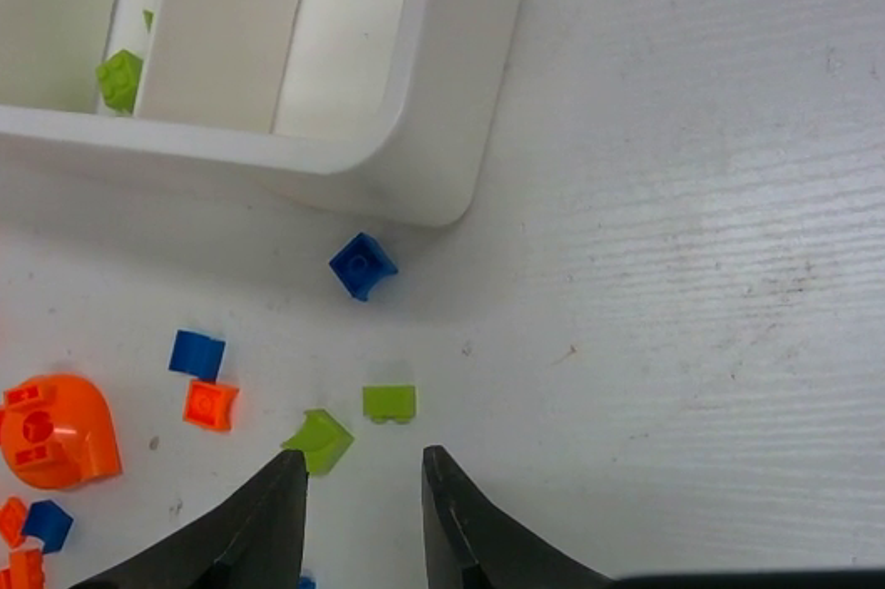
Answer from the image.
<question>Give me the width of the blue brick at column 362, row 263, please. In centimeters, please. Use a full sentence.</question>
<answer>To fit around the blue brick at column 362, row 263, the fingers should spread 1.8 centimeters.</answer>
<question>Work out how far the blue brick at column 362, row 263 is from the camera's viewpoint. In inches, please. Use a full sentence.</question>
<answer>The distance from the camera to the blue brick at column 362, row 263 is 8.6 inches.</answer>
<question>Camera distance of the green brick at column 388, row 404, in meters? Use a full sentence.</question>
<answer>Looking through the camera, the green brick at column 388, row 404 is about 0.216 meters away.</answer>
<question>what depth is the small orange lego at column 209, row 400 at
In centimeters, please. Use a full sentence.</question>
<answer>Measured from the camera, the small orange lego at column 209, row 400 is 23.8 centimeters away.</answer>
